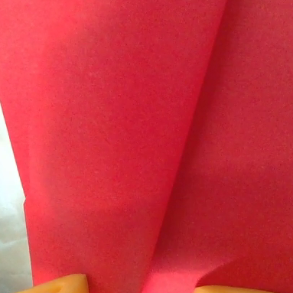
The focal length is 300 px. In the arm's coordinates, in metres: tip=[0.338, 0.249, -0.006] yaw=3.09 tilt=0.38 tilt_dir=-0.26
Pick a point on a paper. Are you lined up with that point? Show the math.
Paper: pixel (210, 140)
Spot straight below the gripper: (150, 288)
Error right in the picture ≈ 0.015 m
Error up in the picture ≈ 0.050 m
Picture right, in the arm's axes = (cos(yaw), sin(yaw)) = (cos(3.09), sin(3.09)) = (-0.999, 0.052)
Picture up, in the arm's axes = (-sin(yaw), cos(yaw)) = (-0.052, -0.999)
Move = error right × picture right + error up × picture up = 0.015 × (-0.999, 0.052) + 0.050 × (-0.052, -0.999) = (-0.018, -0.049) m
Goal = tip + move = (0.338, 0.249) + (-0.018, -0.049) = (0.320, 0.200) m
Length of the move = √((-0.018)² + (-0.049)²) = 0.052 m
Lined up (within 0.02 m)? 0.052 ≥ 0.02, so no
